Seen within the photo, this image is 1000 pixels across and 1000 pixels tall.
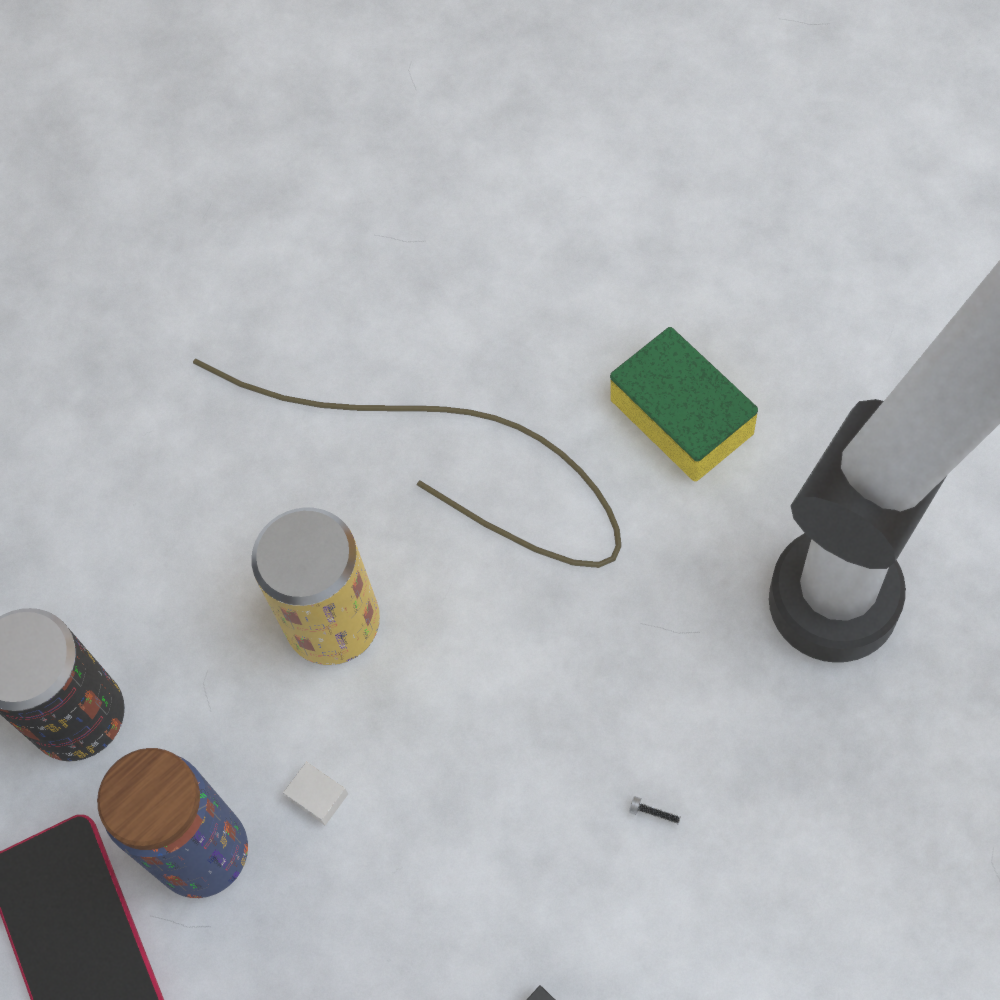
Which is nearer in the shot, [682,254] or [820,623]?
[820,623]

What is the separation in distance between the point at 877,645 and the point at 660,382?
23.3cm

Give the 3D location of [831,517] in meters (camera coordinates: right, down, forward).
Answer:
(0.186, 0.010, 0.936)

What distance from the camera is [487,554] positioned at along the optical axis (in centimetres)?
116.0

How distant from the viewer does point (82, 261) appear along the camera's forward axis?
1282 mm

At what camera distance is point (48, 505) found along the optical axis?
1.20m

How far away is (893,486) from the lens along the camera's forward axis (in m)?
0.89

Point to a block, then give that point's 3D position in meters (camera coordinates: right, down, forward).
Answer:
(315, 793), at (-0.120, 0.190, 1.081)

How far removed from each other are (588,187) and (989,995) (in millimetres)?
645

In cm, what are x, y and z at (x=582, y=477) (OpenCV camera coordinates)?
(5.8, -1.6, 117.6)

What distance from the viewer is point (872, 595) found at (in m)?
1.06

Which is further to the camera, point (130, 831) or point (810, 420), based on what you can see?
point (810, 420)

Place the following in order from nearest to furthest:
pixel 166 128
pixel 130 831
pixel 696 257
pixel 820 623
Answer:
pixel 130 831
pixel 820 623
pixel 696 257
pixel 166 128

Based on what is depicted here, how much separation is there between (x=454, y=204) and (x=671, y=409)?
25.9cm

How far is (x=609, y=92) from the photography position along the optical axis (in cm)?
131.7

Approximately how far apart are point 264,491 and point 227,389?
90 millimetres

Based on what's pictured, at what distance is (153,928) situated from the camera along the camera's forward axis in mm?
1067

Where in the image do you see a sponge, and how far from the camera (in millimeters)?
(683, 403), 1155 millimeters

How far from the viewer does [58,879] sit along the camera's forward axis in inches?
42.33
